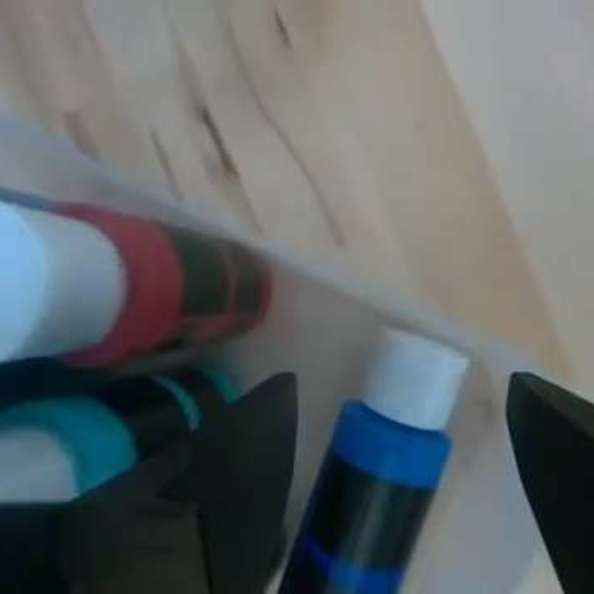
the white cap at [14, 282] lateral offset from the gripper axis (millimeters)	left: 66
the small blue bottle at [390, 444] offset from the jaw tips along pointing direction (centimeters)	2.5
